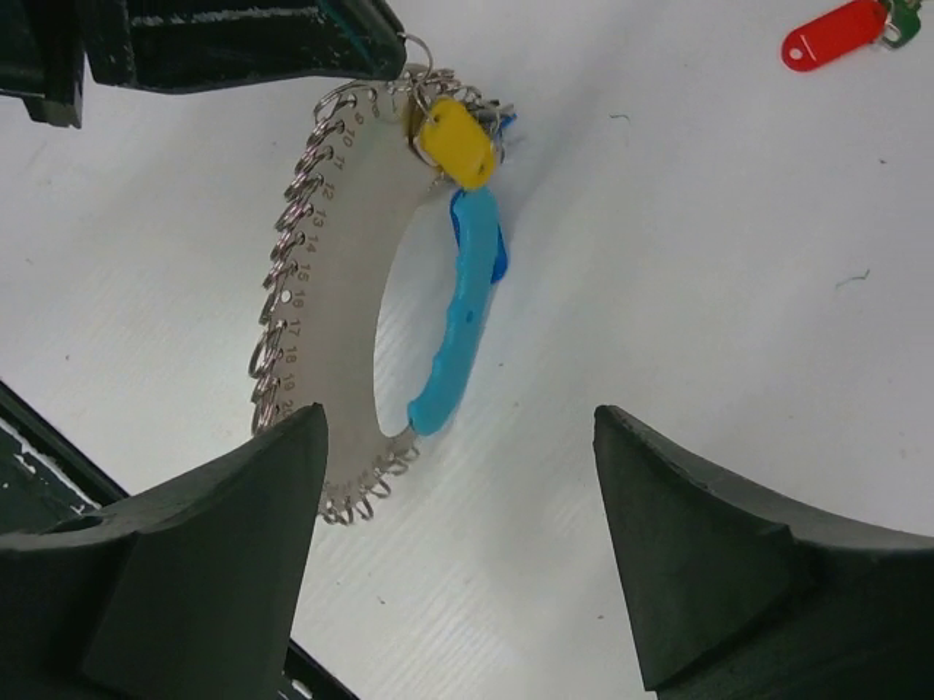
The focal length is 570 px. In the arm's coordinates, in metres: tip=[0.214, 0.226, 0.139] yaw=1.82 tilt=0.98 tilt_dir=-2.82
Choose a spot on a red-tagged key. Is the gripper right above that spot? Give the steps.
Red-tagged key: pixel (854, 25)
Spot straight below the gripper: (487, 409)
Offset right in the image ≈ 0.175 m
Offset up in the image ≈ 0.182 m
Image right, in the arm's axes = (cos(yaw), sin(yaw)) = (cos(1.82), sin(1.82)) = (-0.247, 0.969)
Image up, in the arm's axes = (-sin(yaw), cos(yaw)) = (-0.969, -0.247)
Move = offset right × image right + offset up × image up = 0.175 × (-0.247, 0.969) + 0.182 × (-0.969, -0.247) = (-0.220, 0.125) m
Target = tip + move = (0.214, 0.226) + (-0.220, 0.125) = (-0.006, 0.351) m
Length of the move = √((-0.220)² + 0.125²) = 0.253 m
Lined up (within 0.02 m)? 0.253 ≥ 0.02, so no
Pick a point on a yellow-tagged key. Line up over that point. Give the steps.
Yellow-tagged key: pixel (453, 137)
Spot straight below the gripper: (487, 409)
Offset right in the image ≈ -0.008 m
Offset up in the image ≈ 0.101 m
Image right, in the arm's axes = (cos(yaw), sin(yaw)) = (cos(1.82), sin(1.82)) = (-0.247, 0.969)
Image up, in the arm's axes = (-sin(yaw), cos(yaw)) = (-0.969, -0.247)
Move = offset right × image right + offset up × image up = -0.008 × (-0.247, 0.969) + 0.101 × (-0.969, -0.247) = (-0.096, -0.033) m
Target = tip + move = (0.214, 0.226) + (-0.096, -0.033) = (0.118, 0.193) m
Length of the move = √((-0.096)² + (-0.033)²) = 0.102 m
Lined up before moving (within 0.02 m)? 0.102 ≥ 0.02, so no
